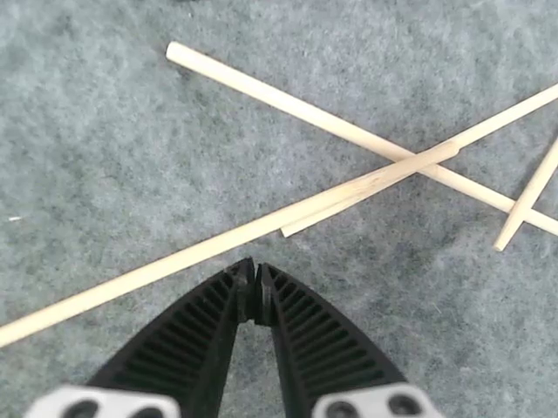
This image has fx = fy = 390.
camera depth of the long chopstick at (219,244) (metres) = 0.136
depth reading for pixel (50,220) (metres) = 0.124
farther from viewpoint pixel (259,234) vs pixel (534,207) = pixel (534,207)
farther target (pixel (289,195), pixel (535,305)) = pixel (535,305)
farther-by pixel (378,338) vs pixel (18,155) (metres) = 0.035
